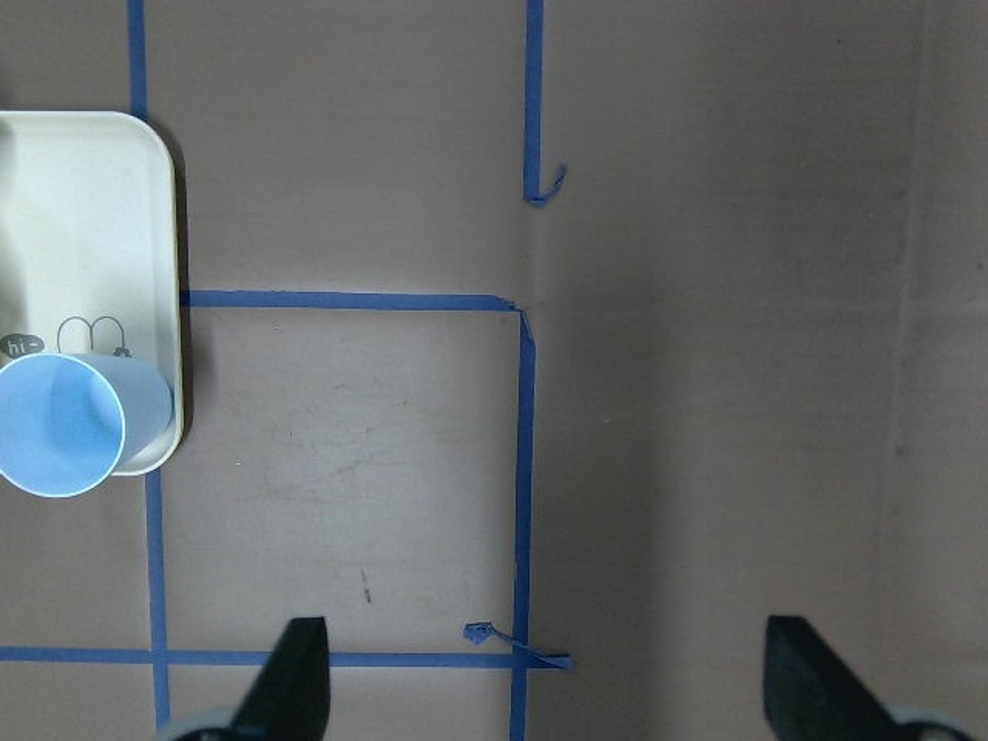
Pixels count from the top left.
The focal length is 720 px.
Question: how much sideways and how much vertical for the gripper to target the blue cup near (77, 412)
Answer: left by 27.4 cm and up by 0.1 cm

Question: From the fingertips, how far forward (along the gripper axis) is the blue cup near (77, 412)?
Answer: ~28.2 cm

